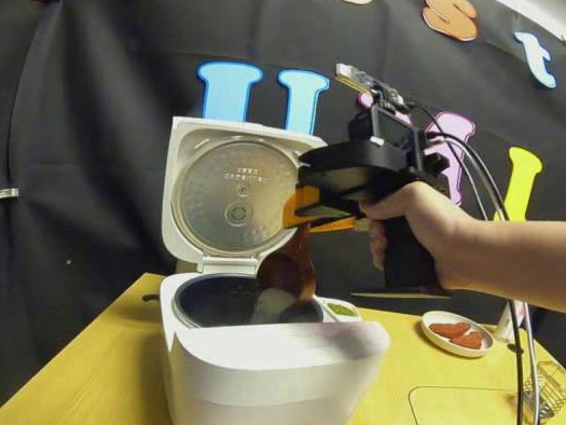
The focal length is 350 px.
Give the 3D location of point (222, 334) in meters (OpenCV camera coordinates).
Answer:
(-0.052, 0.123, 0.285)

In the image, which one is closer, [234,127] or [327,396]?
[327,396]

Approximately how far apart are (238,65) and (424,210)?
0.728 m

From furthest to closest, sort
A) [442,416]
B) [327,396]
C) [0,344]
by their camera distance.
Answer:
[0,344] → [442,416] → [327,396]

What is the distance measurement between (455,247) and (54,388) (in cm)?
50.2

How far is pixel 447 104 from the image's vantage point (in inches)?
33.81

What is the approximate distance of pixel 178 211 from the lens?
48.2cm

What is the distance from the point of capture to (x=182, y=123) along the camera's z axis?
433 mm

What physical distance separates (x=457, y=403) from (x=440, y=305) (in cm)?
48.4

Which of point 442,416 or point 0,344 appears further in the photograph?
point 0,344

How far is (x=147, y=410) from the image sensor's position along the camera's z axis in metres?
0.343

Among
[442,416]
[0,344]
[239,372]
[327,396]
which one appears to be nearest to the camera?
[239,372]

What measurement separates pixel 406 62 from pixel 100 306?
118.5cm

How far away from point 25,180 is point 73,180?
14.3 centimetres

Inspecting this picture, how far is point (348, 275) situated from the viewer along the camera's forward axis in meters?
0.904

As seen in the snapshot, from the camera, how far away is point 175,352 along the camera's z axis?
10.57 inches

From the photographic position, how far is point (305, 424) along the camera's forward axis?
297mm

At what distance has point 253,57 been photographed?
0.805 meters

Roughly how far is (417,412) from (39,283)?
986mm

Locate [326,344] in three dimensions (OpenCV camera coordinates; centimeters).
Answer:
(4.5, 13.9, 30.3)

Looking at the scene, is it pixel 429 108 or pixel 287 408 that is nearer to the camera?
pixel 287 408

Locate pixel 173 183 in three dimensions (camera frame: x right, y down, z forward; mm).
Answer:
(-151, -49, 464)

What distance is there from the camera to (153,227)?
2.825 feet
